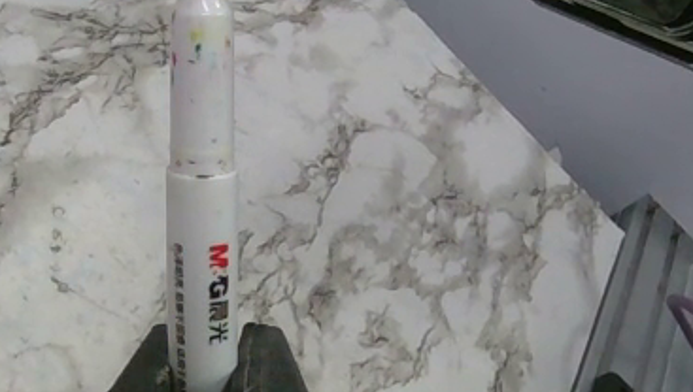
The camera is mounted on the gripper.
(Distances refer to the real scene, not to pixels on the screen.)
**Question:** how far the point at (665, 63) from the point at (675, 193)
**Answer:** 4.4 inches.

**Question:** How far is the point at (665, 63) from where the picture was taken?
**Answer:** 24.9 inches.

**Question:** Distance of the point at (282, 110) from the lens?
**Answer:** 18.9 inches.

